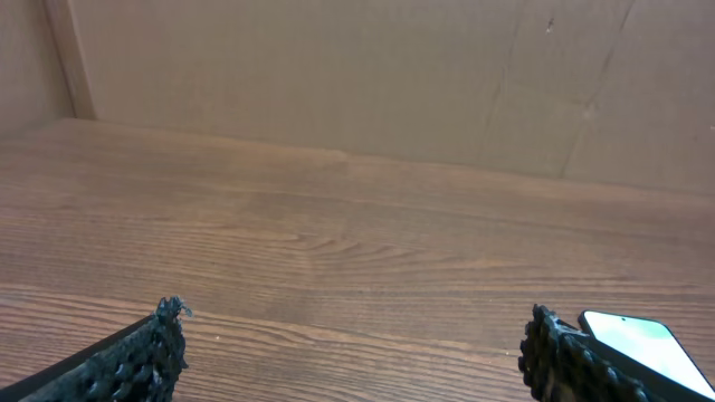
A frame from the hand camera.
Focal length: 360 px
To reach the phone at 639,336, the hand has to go right.
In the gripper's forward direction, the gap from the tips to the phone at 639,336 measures 16.0 cm.
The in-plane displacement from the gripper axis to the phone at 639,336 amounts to 24.6 cm right and 17.2 cm down.
